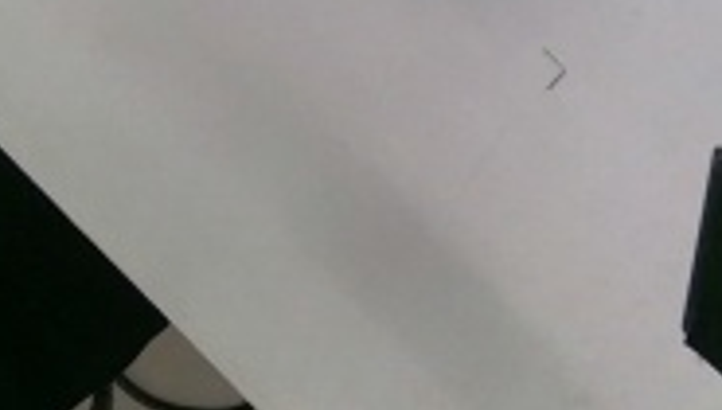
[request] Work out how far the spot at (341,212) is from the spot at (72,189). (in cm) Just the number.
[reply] 6.2
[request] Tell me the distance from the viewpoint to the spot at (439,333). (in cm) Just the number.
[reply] 19.7
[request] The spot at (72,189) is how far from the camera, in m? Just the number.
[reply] 0.189
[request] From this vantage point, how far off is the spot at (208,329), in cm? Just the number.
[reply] 19.4
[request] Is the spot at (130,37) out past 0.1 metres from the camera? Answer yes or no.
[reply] yes
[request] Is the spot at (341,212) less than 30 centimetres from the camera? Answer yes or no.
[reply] yes
